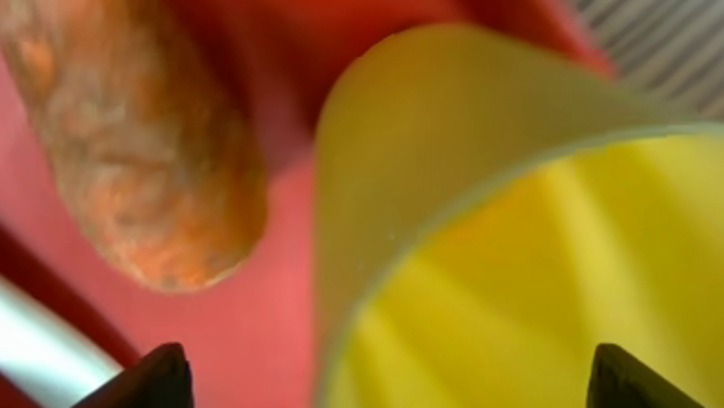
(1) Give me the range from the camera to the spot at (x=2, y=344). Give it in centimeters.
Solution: ~14.9 centimeters
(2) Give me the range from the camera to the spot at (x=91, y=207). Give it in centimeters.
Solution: ~11.1 centimeters
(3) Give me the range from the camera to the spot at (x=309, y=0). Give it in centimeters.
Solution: ~12.9 centimeters
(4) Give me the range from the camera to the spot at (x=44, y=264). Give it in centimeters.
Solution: ~15.1 centimeters
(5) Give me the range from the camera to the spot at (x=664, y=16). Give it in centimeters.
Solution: ~14.9 centimeters
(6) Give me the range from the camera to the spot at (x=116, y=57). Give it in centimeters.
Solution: ~10.1 centimeters
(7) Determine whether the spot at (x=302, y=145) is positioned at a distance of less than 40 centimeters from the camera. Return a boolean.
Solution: True
